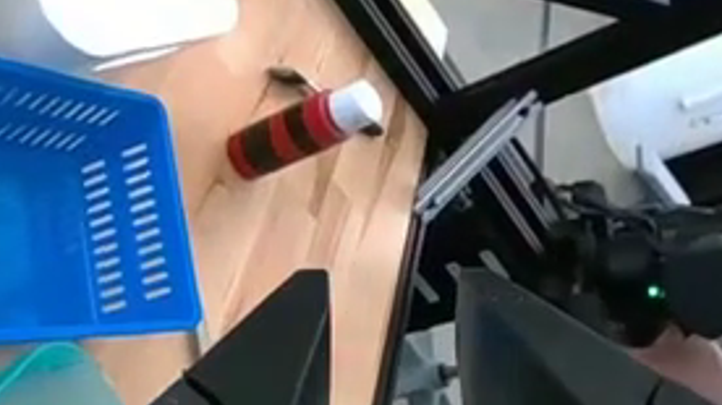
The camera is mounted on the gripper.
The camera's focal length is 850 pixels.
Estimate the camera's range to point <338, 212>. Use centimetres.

62.1 centimetres

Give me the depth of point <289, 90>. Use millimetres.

618 millimetres

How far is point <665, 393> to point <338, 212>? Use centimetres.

54.9 centimetres

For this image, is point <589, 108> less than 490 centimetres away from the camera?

yep

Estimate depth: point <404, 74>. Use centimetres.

77.2 centimetres

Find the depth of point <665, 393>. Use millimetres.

74 millimetres

